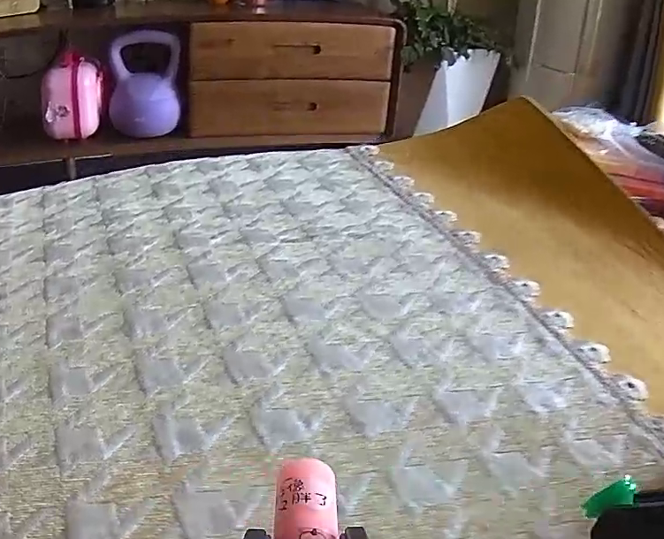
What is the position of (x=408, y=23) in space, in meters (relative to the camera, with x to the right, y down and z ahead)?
(0.198, -0.638, 1.616)

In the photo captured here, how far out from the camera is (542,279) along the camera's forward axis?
1.410 feet

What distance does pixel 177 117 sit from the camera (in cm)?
157.7

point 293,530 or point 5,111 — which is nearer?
point 293,530

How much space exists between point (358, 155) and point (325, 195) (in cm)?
10.0

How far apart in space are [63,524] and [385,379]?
0.547 feet

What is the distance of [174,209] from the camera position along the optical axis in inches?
18.53

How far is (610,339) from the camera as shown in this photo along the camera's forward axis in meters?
0.374

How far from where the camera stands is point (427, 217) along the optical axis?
493 mm

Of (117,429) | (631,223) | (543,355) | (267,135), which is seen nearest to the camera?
(117,429)

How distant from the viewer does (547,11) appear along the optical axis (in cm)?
164.5

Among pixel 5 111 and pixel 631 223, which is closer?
pixel 631 223

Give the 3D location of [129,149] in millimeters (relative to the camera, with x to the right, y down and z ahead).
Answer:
(-488, -305, 1557)

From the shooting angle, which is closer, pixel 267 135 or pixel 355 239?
pixel 355 239

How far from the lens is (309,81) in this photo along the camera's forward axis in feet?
5.219

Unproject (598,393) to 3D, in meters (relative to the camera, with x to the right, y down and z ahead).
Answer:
(0.141, 0.061, 0.326)

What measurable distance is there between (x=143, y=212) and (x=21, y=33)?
1.256 meters

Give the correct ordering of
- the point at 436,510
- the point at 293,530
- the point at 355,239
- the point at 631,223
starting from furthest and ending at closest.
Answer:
the point at 631,223 → the point at 355,239 → the point at 436,510 → the point at 293,530

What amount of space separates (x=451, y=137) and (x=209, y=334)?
364 mm

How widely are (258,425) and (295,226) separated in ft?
0.662

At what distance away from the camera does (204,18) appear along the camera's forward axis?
147.4cm

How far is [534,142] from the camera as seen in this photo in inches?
22.87

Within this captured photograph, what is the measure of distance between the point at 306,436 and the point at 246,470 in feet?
0.109
